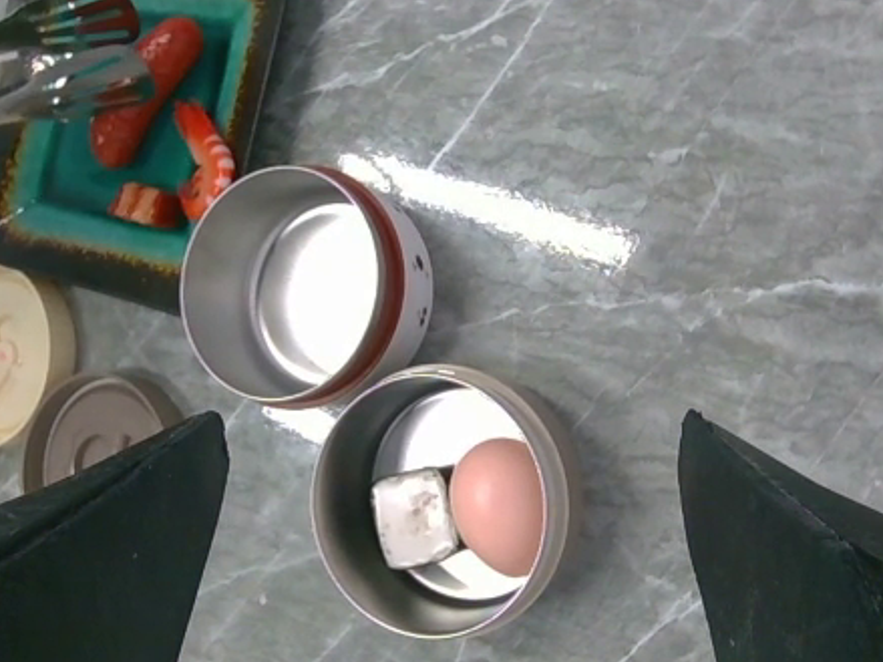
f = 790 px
[INFO] forward reach from fingertips to the square dark-rimmed teal tray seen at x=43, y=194: 29.5 centimeters
[INFO] forward reach from fingertips to the pale pink egg: 7.6 centimeters
[INFO] the pale pink egg left-right offset relative to the gripper: 1.4 centimeters right
[INFO] hand lateral shift for the square dark-rimmed teal tray: 26.5 centimeters left
